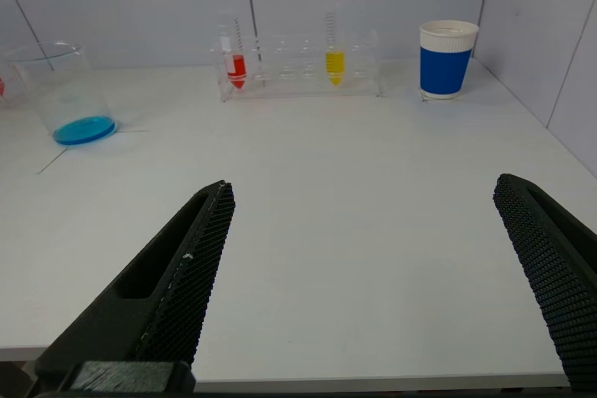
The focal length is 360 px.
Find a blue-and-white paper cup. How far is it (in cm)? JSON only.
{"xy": [448, 36], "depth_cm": 45.4}
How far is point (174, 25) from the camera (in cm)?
63.3
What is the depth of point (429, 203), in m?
0.339
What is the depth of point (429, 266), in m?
0.280
